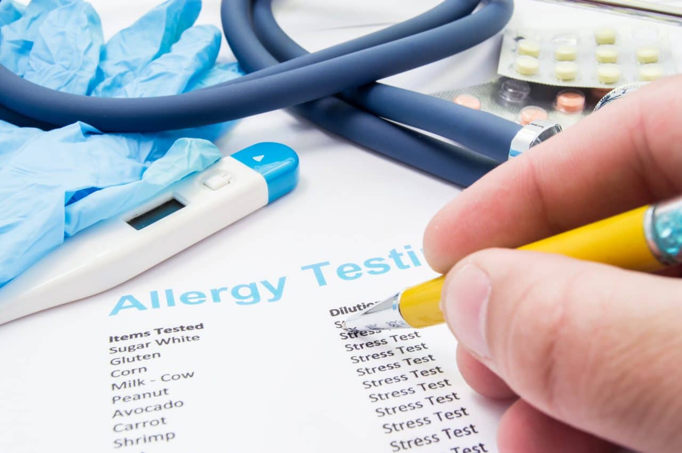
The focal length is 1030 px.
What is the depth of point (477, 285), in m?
0.214
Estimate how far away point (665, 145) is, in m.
0.236
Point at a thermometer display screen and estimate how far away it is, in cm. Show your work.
Location: (155, 214)
Endpoints: (130, 225), (181, 203)
Size in pixels = sqrt((181 - 130)^2 + (225 - 203)^2) = 56 px
True size ≈ 1.6 cm
Depth = focal length * true size / size in pixels = 1030 * 1.6 / 56 = 29.4 cm
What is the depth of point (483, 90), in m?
0.370
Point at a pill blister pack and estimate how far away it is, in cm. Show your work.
Location: (528, 100)
Endpoints: (432, 95), (594, 104)
Size in pixels = sqrt((594 - 432)^2 + (104 - 95)^2) = 162 px
True size ≈ 5.7 cm
Depth = focal length * true size / size in pixels = 1030 * 5.7 / 162 = 36.2 cm
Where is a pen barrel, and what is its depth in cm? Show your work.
Location: (606, 243)
Endpoints: (519, 248), (647, 243)
Size in pixels = sqrt((647 - 519)^2 + (248 - 243)^2) = 128 px
True size ≈ 2.6 cm
Depth = focal length * true size / size in pixels = 1030 * 2.6 / 128 = 20.9 cm
